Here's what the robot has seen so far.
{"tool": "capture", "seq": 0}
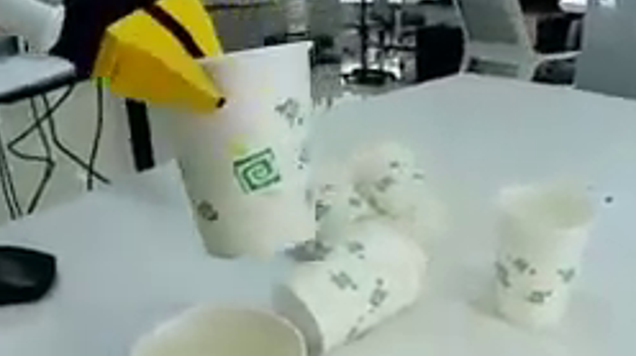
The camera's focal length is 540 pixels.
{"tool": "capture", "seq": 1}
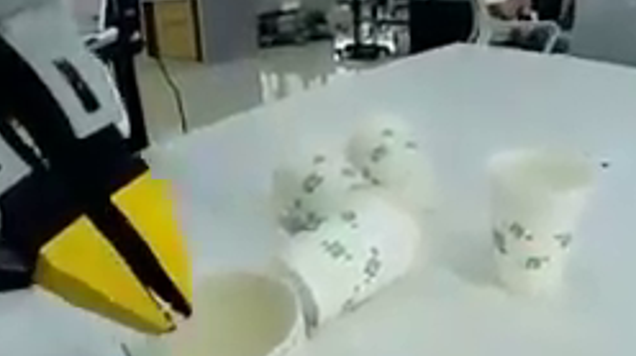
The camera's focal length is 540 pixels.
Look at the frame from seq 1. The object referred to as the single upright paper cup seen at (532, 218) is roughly 10.2 cm long.
